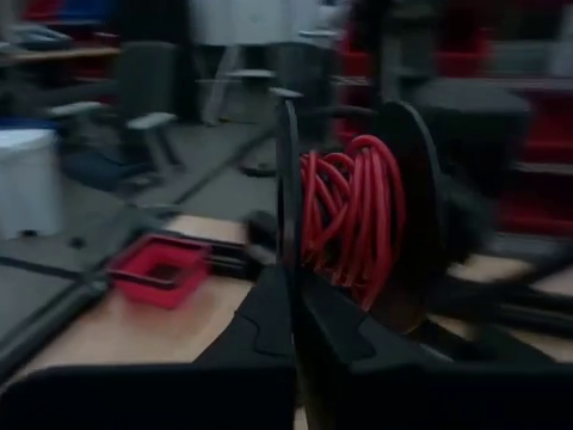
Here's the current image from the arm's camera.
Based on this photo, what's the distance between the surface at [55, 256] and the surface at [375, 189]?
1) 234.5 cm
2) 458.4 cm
1) 234.5 cm
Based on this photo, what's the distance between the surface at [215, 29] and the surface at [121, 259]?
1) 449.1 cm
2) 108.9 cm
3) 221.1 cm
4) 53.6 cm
1) 449.1 cm
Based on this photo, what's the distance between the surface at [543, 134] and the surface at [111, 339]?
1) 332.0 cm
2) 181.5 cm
2) 181.5 cm
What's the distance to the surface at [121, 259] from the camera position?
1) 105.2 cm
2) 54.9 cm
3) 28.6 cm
2) 54.9 cm
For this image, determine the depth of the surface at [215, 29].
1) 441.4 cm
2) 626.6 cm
1) 441.4 cm
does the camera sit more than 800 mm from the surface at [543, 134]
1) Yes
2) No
1) Yes
